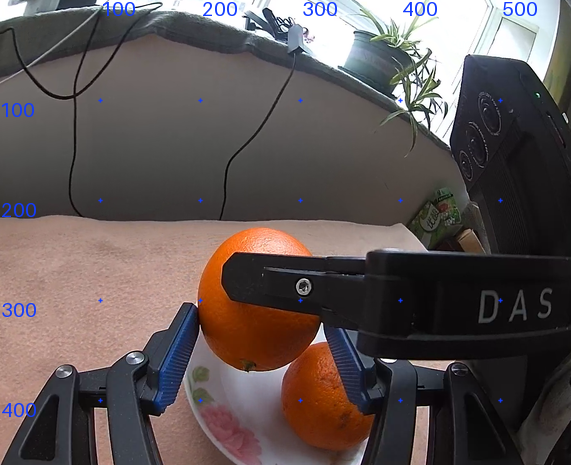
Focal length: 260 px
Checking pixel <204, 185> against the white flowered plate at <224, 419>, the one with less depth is the white flowered plate at <224, 419>.
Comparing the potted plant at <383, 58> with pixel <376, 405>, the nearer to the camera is pixel <376, 405>.
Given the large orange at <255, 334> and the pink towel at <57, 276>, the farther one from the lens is the pink towel.
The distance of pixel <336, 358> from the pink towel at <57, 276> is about 19.6cm.
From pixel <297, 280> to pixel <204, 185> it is 33.4cm.
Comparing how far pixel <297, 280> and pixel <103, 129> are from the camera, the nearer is pixel <297, 280>.
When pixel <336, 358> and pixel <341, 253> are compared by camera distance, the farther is pixel <341, 253>.
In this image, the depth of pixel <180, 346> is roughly 8.4cm.
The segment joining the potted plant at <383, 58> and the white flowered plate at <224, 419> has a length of 55.8cm.
